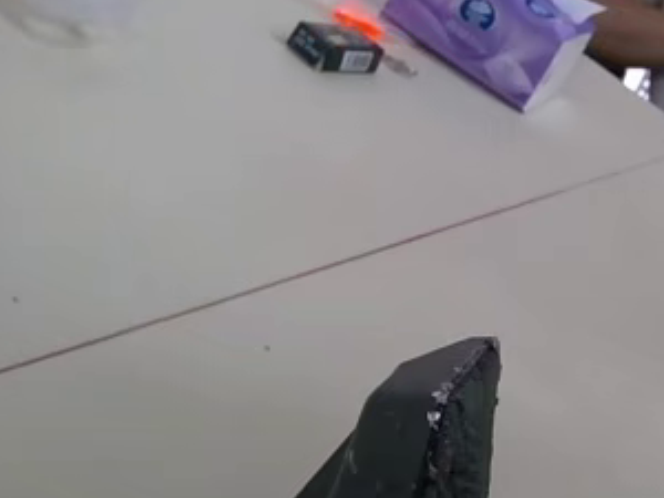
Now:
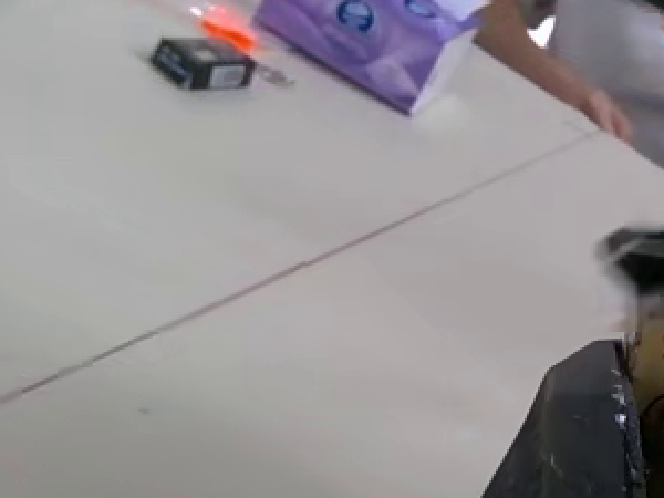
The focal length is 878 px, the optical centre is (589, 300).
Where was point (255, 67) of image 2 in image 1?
[382, 55]
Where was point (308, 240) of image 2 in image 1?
[424, 215]
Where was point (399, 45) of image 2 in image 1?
[517, 43]
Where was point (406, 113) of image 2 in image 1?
[518, 110]
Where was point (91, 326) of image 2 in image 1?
[226, 269]
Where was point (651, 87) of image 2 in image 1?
out of view
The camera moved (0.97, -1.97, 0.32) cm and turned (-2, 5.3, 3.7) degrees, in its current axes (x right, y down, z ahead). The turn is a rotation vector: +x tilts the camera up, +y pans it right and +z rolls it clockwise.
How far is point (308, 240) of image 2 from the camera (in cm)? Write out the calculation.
In image 1: (424, 215)
Lens distortion: small
With the camera's turn undone = (424, 215) rotated by (2, -5.3, -3.7) degrees = (331, 195)
Shift in y = 195 - 240 = -45 px
Pixels from centre = 195 - 300 = -105 px
Depth = (focal length · move down - pixels from centre · move ahead) / shift = (878 · (-1.97) - (-105) · 0.32) / (-45) = (-1729.66 - (-33.6)) / (-45) = -1696.06 / (-45) = 37.7 cm
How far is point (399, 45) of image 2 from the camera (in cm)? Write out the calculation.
In image 1: (517, 43)
Lens distortion: small
With the camera's turn undone = (517, 43) rotated by (2, -5.3, -3.7) degrees = (415, 14)
Shift in y = 14 - 45 = -31 px
Pixels from centre = 14 - 300 = -286 px
Depth = (focal length · move down - pixels from centre · move ahead) / shift = (878 · (-1.97) - (-286) · 0.32) / (-31) = (-1729.66 - (-91.52)) / (-31) = -1638.14 / (-31) = 52.8 cm
